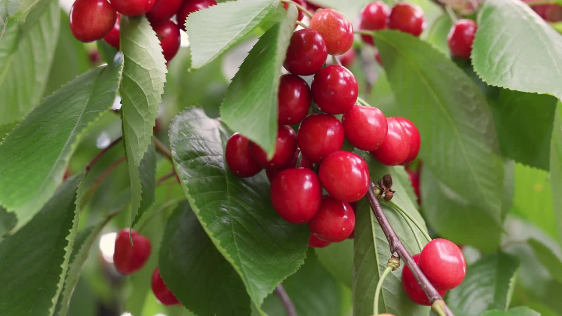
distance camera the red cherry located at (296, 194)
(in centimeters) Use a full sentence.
The red cherry located at (296, 194) appears at a camera distance of 29.4 cm.

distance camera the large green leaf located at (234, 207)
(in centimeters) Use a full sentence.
The large green leaf located at (234, 207) appears at a camera distance of 30.9 cm.

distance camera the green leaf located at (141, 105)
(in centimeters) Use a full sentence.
The green leaf located at (141, 105) appears at a camera distance of 30.3 cm.

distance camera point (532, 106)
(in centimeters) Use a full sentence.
Point (532, 106) appears at a camera distance of 39.6 cm.

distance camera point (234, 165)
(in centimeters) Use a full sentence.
Point (234, 165) appears at a camera distance of 31.9 cm.

